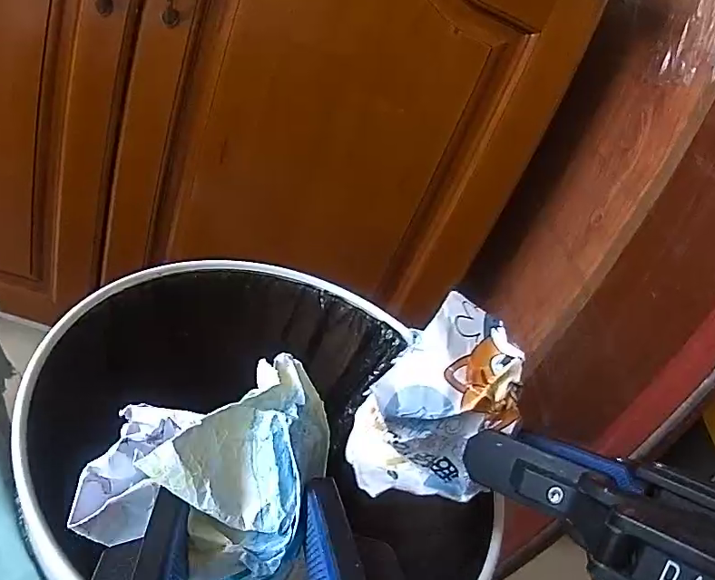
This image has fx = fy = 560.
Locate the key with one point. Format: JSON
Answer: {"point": null}
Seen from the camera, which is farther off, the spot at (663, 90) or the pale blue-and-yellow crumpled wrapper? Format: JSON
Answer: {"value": "spot at (663, 90)"}
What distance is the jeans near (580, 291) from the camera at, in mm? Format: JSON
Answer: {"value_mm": null}
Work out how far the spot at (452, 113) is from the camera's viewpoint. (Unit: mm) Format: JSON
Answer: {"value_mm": 552}
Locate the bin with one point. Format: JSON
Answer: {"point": [58, 459]}
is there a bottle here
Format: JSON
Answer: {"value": false}
